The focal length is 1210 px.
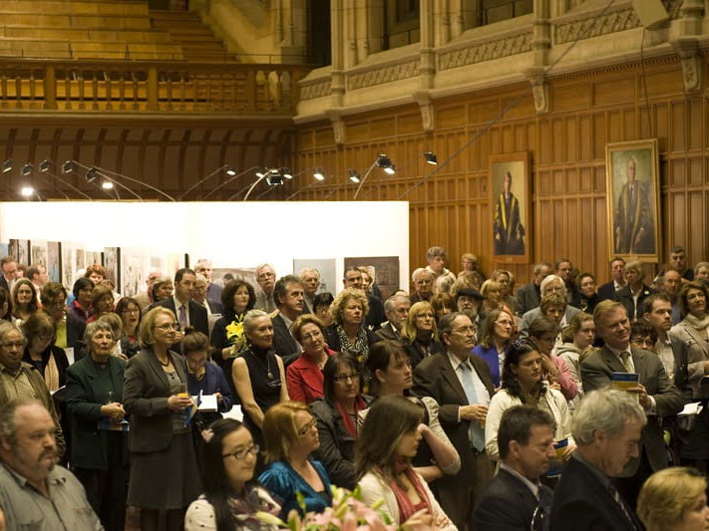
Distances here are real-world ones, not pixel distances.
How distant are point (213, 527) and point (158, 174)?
19.0m

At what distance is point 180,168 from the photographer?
893 inches

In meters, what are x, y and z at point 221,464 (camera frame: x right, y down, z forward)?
(-0.47, 0.70, 4.27)

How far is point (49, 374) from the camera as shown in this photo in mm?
7585

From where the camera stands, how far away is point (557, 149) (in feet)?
50.4

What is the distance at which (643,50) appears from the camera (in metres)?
13.5

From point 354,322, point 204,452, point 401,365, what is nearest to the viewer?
point 204,452

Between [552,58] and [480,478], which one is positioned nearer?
[480,478]

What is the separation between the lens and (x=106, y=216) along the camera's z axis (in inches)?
534

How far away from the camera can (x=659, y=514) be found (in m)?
3.78

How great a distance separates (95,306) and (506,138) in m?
8.21

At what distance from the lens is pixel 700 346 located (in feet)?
26.7

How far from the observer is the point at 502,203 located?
1635 centimetres

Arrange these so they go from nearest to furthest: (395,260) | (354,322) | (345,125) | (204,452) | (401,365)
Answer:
(204,452), (401,365), (354,322), (395,260), (345,125)

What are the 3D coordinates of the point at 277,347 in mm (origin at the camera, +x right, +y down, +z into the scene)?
(-509, 542, 8051)

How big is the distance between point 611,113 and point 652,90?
804 millimetres

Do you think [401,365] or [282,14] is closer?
[401,365]

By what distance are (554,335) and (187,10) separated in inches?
795

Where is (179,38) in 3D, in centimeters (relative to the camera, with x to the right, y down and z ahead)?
(-343, -447, 2386)

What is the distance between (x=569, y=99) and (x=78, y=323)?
25.5ft

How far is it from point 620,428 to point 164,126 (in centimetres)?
1837

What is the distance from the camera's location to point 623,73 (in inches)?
557

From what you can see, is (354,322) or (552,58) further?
(552,58)
